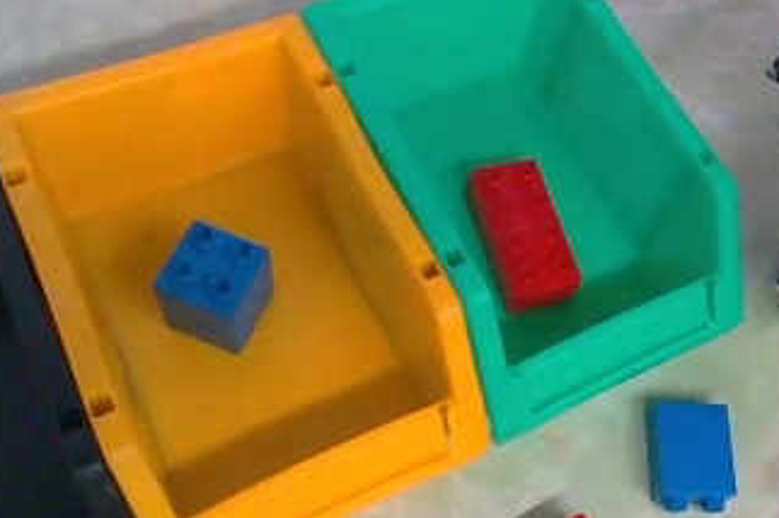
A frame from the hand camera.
Operator: After the wrist spins the camera half a turn around its viewing axis, where would the blue lego at (214, 281) be relative to the red lego at (521, 233): right or left?
Robot: right
Operator: After the wrist spins the camera 360 degrees about its viewing axis, where does the green bin at (659, 308) appear, left or right?
Robot: right
Operator: In a horizontally mirrored copy of this shot, the blue lego at (214, 281) sits on which side of the red lego at (521, 233), left or right?
Robot: right
